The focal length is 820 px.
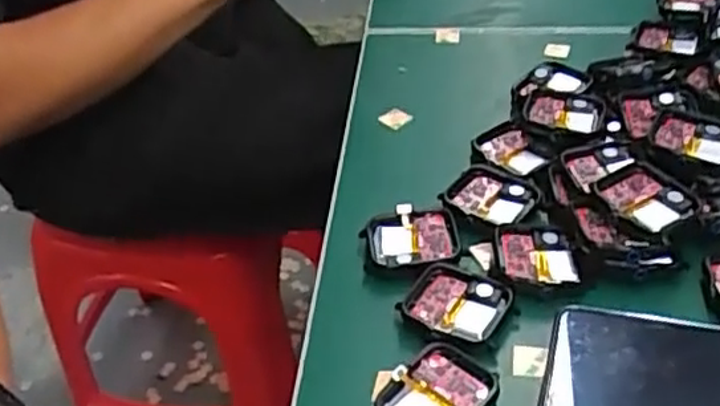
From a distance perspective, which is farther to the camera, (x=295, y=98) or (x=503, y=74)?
(x=295, y=98)

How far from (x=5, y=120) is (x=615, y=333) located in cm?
49.4

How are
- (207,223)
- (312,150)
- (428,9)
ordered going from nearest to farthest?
(428,9), (312,150), (207,223)

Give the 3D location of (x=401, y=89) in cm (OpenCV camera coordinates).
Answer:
(2.5, -6.9, 49.8)

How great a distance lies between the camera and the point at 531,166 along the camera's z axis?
0.423m

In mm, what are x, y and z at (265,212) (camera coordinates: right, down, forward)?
(-82, 9, 722)

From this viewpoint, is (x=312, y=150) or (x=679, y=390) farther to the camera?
(x=312, y=150)

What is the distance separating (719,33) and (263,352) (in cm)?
70.4

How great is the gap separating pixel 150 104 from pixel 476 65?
292mm

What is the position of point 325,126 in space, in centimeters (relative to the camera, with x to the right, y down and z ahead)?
(-2.9, -6.4, 68.8)

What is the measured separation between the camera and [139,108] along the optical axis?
671mm

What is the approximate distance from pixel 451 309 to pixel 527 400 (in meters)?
0.053

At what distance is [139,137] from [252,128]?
0.091 metres

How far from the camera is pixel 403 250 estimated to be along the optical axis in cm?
38.9

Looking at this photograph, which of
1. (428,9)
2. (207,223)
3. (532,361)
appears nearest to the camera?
(532,361)

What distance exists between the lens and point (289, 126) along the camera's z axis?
693 mm

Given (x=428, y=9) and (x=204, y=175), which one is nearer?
(x=428, y=9)

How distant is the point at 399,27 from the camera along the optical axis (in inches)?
21.85

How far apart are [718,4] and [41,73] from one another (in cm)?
48.3

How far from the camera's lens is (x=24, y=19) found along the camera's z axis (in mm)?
603

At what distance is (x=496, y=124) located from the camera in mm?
453

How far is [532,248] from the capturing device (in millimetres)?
376

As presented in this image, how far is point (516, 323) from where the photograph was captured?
35.3 cm
